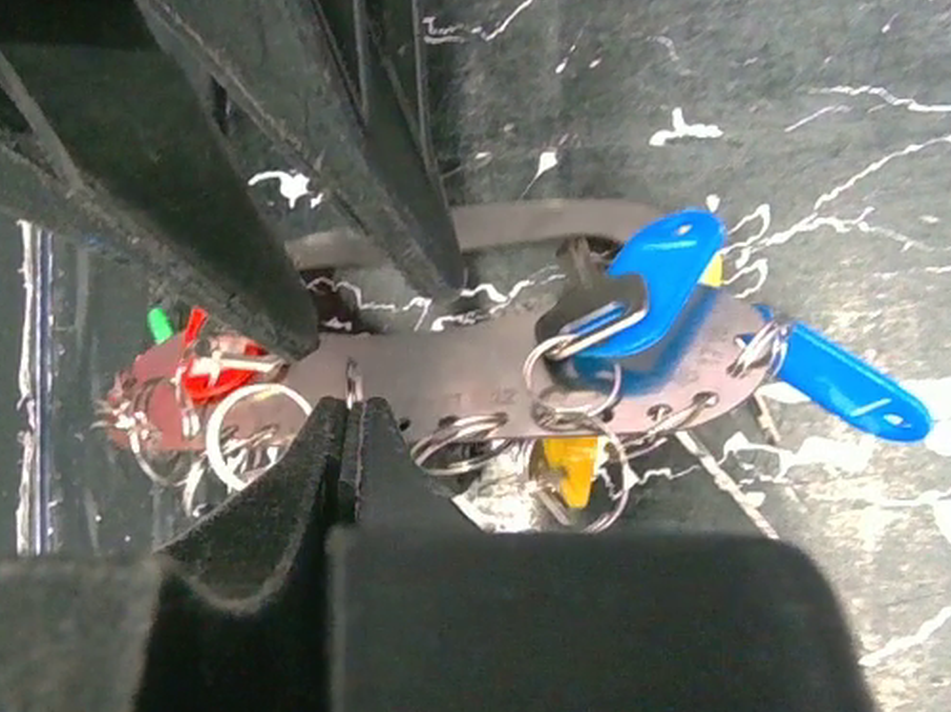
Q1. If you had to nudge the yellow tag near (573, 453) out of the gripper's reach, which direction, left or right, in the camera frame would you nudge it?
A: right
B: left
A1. A

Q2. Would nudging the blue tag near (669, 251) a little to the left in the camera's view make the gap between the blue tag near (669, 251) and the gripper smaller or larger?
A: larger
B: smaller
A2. B

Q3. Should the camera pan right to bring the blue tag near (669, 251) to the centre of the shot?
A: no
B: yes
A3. B

